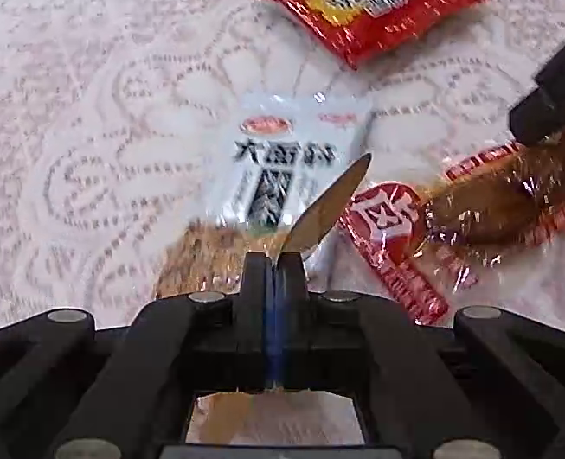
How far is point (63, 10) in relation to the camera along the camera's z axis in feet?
1.343

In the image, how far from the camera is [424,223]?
0.773 ft

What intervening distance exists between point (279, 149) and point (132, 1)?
0.635 ft

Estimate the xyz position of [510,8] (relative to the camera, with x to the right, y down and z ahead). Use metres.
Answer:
(0.123, -0.115, 0.314)

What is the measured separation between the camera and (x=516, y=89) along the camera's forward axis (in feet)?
0.918

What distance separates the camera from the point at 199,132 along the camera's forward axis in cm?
30.3

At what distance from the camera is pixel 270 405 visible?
216 mm

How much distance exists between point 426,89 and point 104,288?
170 mm

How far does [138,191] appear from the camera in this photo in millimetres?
288

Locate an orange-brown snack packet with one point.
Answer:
(204, 255)

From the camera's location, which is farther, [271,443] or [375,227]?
[375,227]

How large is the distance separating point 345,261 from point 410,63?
118 millimetres

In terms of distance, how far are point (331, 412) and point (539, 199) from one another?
0.337 feet

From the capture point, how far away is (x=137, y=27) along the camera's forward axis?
37.5cm

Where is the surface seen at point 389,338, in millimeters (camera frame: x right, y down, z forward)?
(16, 17, 96)

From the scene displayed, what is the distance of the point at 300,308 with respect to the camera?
0.115 m

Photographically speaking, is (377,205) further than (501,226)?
Yes

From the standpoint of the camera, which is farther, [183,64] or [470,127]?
[183,64]
